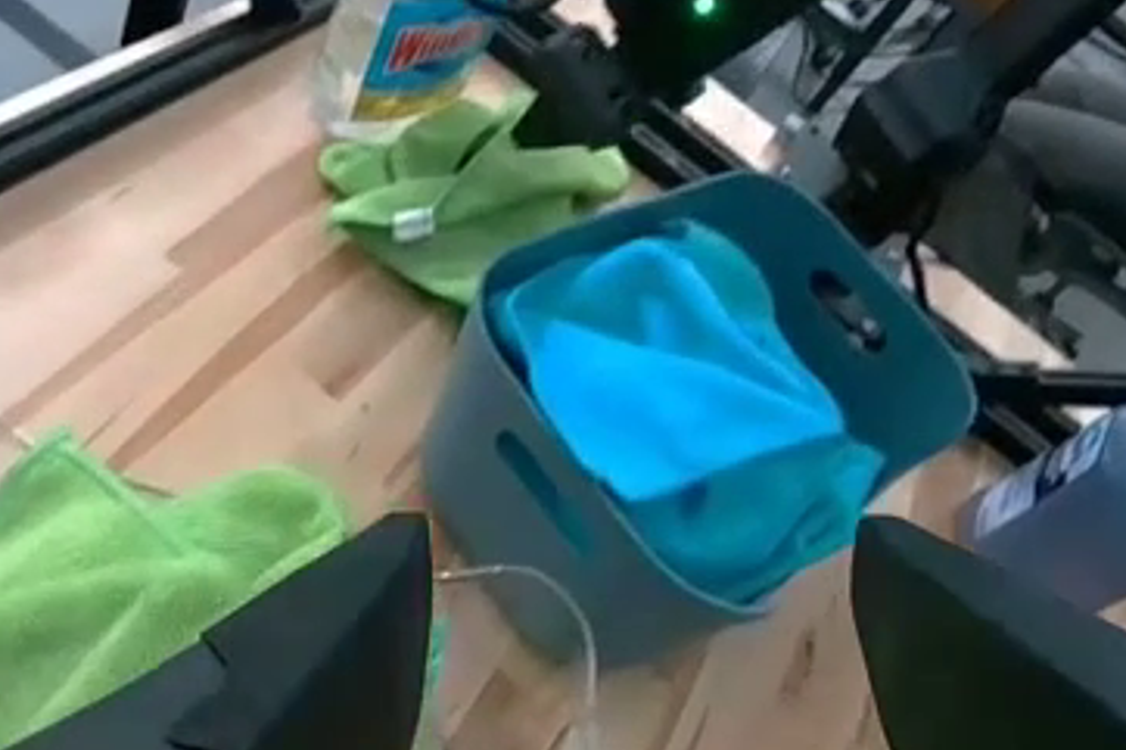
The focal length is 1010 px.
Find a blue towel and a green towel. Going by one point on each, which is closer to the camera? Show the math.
Blue towel: at (692, 412), depth ≈ 43.1 cm
Green towel: at (449, 194), depth ≈ 56.9 cm
Depths: 43.1 < 56.9
Closer to the camera: blue towel
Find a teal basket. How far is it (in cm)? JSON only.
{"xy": [527, 511], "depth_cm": 42.6}
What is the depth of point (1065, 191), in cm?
213.3
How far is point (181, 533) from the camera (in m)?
0.29
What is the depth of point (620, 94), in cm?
48.5
